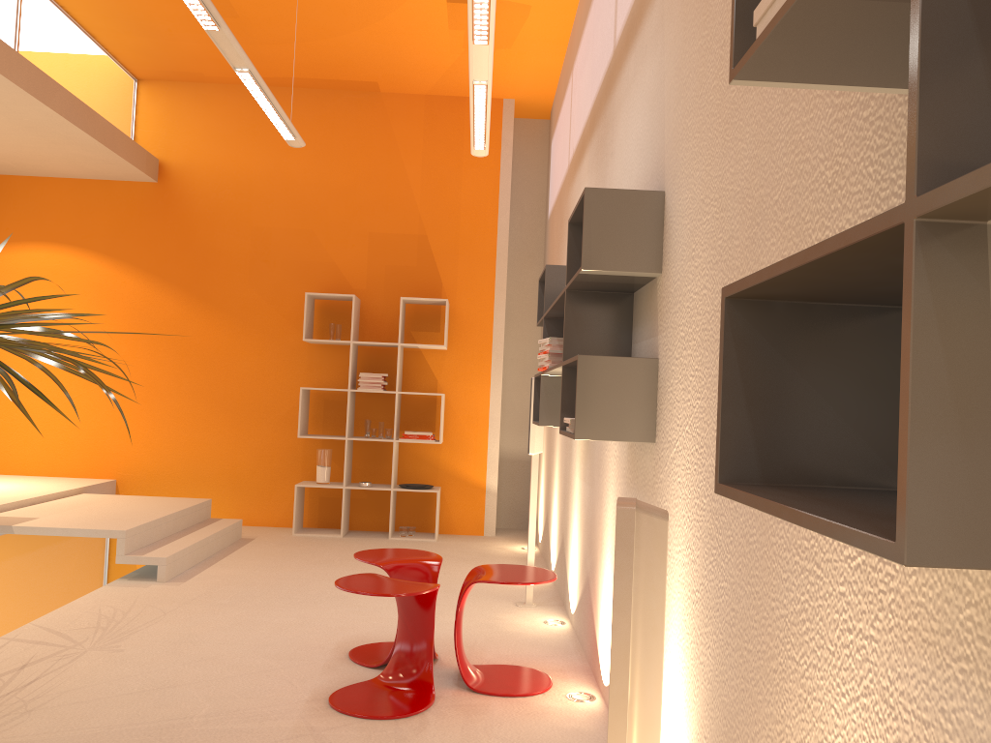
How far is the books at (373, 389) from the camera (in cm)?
722.6
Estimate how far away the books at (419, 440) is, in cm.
717.5
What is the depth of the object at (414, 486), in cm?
720.5
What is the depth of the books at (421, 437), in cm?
717.7
